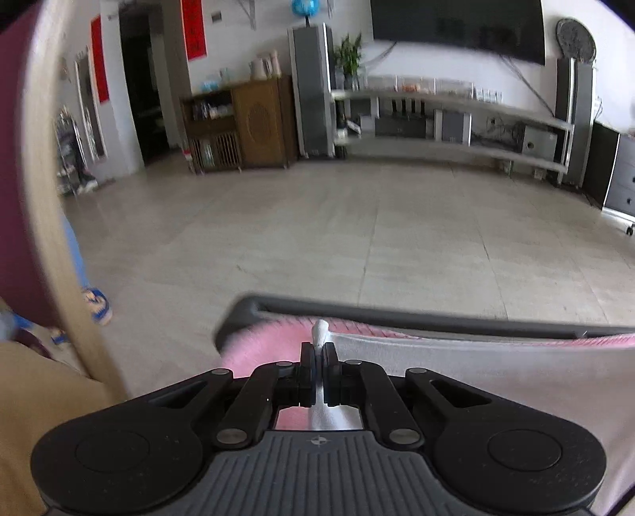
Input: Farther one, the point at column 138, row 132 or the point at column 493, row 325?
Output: That's the point at column 138, row 132.
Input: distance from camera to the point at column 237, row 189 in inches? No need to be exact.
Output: The point at column 237, row 189 sits about 64 inches away.
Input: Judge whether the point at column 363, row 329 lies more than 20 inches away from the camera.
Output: No.
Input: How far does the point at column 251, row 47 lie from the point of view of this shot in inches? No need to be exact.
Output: 62 inches from the camera.
